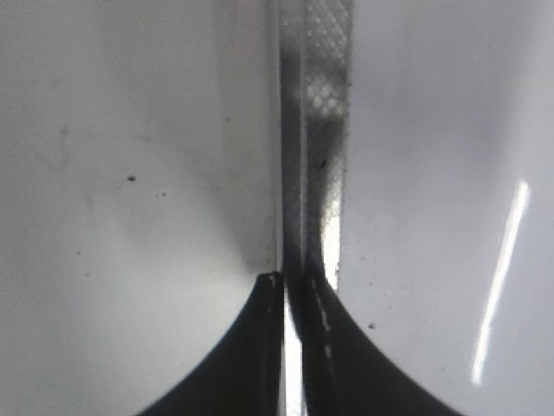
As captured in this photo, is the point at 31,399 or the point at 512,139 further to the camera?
the point at 31,399

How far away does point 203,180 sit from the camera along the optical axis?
0.109 meters

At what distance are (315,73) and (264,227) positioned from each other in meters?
0.042

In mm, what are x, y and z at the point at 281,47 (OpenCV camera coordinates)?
(1, -33, 95)

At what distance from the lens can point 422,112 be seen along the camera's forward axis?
10.3cm

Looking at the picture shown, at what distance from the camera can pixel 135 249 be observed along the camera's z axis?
116 mm

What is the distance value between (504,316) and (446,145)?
0.063 metres

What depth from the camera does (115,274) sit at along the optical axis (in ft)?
0.391

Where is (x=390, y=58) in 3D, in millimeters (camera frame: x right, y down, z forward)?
(26, -31, 97)

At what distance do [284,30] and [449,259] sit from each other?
0.255 ft

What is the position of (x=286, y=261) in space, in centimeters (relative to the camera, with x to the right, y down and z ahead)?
(0.3, 1.9, 11.9)

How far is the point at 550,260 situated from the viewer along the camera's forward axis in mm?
125

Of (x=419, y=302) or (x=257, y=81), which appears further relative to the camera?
(x=419, y=302)

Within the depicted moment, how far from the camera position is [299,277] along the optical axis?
0.121 meters

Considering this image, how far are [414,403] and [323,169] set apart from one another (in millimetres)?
58

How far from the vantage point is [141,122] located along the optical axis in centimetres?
10.1

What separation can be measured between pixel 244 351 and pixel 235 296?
0.046 metres

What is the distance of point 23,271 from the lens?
0.115 m

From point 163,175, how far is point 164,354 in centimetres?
5.9

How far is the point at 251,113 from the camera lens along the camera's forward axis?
0.102m
